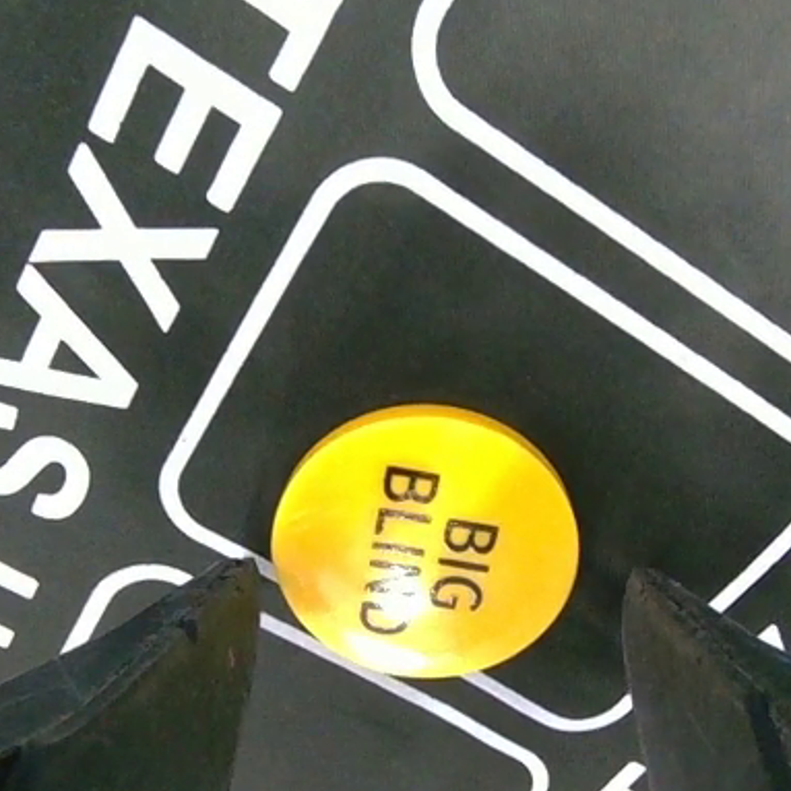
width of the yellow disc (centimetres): 5.0
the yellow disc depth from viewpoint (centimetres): 14.3
